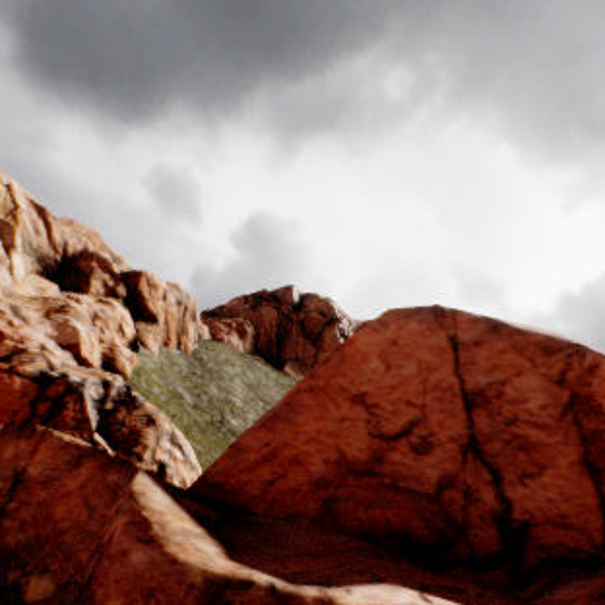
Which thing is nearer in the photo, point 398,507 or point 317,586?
point 317,586

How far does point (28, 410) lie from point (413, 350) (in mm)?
13983

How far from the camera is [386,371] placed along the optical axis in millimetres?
23117

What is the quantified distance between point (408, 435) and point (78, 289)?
36185 millimetres

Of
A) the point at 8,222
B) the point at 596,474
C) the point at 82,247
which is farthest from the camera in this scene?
the point at 82,247

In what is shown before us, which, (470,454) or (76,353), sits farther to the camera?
(76,353)

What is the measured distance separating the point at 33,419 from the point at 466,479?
14.6 metres

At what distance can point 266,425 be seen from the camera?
2226cm

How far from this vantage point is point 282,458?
21120 mm

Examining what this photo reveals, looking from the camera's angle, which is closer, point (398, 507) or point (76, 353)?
point (398, 507)

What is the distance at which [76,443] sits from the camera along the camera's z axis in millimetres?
17263

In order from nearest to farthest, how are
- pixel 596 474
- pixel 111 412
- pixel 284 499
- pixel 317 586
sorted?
pixel 317 586 < pixel 596 474 < pixel 284 499 < pixel 111 412

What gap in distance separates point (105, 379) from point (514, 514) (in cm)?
1533

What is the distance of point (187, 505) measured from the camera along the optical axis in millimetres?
14773

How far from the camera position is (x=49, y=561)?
14112 millimetres

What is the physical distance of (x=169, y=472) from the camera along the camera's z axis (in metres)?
22.3

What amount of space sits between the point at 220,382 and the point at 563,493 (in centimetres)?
3910

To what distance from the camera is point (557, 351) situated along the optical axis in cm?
2217

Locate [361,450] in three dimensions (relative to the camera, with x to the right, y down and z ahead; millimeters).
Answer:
(2098, 5345, 21390)

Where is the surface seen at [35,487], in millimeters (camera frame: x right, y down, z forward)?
(-7285, 5103, 16168)

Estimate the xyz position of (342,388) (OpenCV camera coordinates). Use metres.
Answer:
(1.48, 3.35, 22.93)

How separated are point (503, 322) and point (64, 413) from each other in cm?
1645

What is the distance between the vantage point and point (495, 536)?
18595 mm
